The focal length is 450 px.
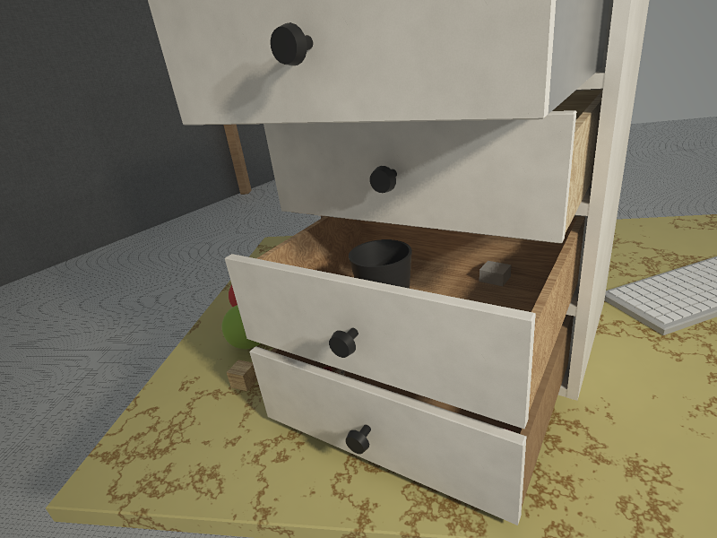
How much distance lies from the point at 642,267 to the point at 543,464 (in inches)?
21.68

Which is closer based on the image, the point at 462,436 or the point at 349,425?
the point at 462,436

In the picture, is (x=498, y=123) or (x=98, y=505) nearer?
(x=498, y=123)

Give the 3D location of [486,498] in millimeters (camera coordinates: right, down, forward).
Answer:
(131, 234, 465)

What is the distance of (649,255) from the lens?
935 millimetres

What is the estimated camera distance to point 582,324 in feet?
1.844

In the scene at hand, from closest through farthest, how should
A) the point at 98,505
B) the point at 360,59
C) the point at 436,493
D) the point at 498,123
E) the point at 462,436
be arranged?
the point at 360,59, the point at 498,123, the point at 462,436, the point at 436,493, the point at 98,505

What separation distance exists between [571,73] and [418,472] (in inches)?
16.47

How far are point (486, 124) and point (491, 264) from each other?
0.882 feet

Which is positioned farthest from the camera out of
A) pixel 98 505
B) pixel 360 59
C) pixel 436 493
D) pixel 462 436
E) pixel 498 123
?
pixel 98 505

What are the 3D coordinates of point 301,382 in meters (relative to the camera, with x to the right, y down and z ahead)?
(-0.069, 0.137, 0.550)

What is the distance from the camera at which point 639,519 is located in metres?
0.465

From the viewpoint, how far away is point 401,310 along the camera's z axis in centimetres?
41.4

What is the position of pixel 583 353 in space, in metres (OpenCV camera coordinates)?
(0.288, 0.108, 0.580)

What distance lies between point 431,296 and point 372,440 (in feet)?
0.733

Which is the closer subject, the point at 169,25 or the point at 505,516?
the point at 169,25

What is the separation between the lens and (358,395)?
502 millimetres

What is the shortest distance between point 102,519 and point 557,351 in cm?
59.0

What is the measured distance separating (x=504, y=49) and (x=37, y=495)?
178.6 cm

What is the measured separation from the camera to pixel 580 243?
1.831ft

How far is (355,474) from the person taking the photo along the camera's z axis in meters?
0.552

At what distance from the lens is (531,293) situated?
58.8 centimetres

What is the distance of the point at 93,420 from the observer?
168.6cm
